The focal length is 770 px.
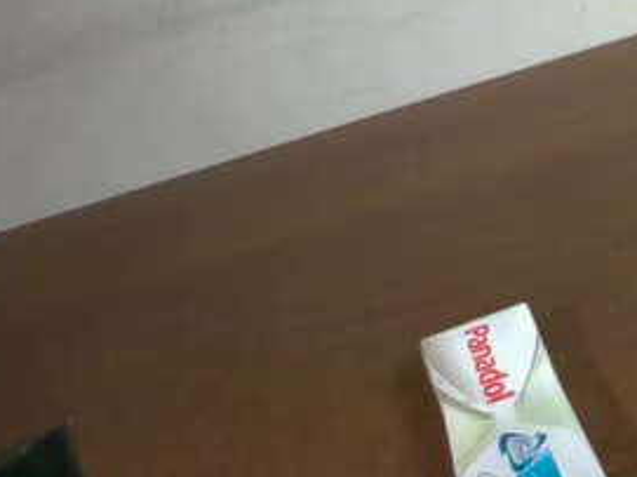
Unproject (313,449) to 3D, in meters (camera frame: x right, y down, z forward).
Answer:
(0.000, 0.094, 0.352)

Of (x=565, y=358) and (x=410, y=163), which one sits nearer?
(x=565, y=358)

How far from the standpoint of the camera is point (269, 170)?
0.612 m

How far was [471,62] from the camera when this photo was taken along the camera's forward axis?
0.600 m

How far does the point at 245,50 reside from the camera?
60.9 centimetres

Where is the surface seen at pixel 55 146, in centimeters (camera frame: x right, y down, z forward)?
(-20.9, -7.6, 66.6)

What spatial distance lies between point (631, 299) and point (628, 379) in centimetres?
5.0

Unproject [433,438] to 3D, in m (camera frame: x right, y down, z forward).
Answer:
(0.050, 0.085, 0.328)

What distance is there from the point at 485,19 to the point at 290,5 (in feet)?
0.496

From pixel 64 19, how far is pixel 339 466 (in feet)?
1.395

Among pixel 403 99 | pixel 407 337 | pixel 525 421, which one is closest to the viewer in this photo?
pixel 525 421

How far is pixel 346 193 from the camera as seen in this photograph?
0.536 meters

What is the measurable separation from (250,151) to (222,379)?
278 mm

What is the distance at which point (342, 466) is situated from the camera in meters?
0.337

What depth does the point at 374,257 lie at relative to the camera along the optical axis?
459 mm

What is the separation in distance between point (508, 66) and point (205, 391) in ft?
1.160

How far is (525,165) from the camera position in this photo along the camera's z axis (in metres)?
0.475

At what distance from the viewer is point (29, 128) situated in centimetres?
65.8

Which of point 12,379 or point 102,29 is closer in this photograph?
point 12,379

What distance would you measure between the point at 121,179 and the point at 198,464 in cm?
35.7

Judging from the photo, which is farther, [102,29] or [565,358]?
[102,29]

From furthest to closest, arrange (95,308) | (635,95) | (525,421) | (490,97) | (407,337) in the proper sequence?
(490,97) → (95,308) → (635,95) → (407,337) → (525,421)

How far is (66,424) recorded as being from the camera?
0.442 metres
